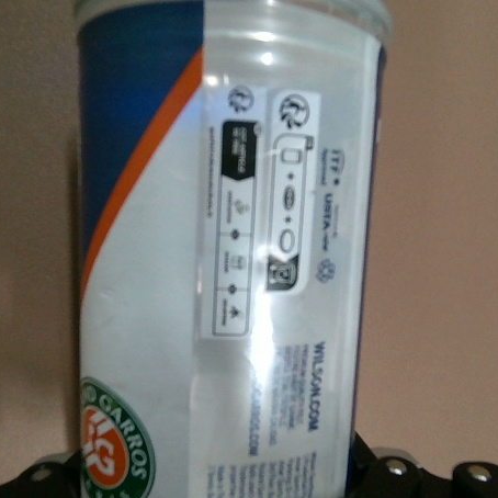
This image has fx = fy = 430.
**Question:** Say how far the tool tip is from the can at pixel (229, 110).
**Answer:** Estimated at 0.122 metres.

